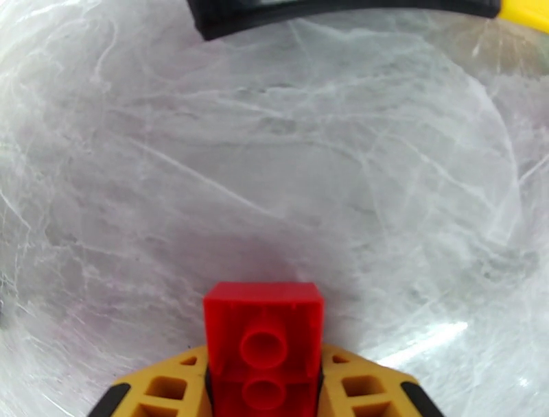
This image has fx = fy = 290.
> Work out how far the red lego at (x=263, y=328) is from the camera's viewpoint. Measure in millimetres.
About 69 mm from the camera.
> Range to the black bin at (x=309, y=9)? Measure in millimetres.
I'd estimate 70 mm.
> Taking 60 mm as the threshold, is the spot at pixel (x=302, y=78) beyond it from the camera?
yes
> For this image, determine the depth of the spot at pixel (x=130, y=212). Measure in millimetres.
Maybe 103 mm.
> i need the depth for the spot at pixel (x=78, y=369)
Measure in millimetres.
Somewhere near 107 mm.
> How far from the camera would you say the spot at pixel (x=312, y=194) is? Measure in millimetres.
It's 97 mm away.
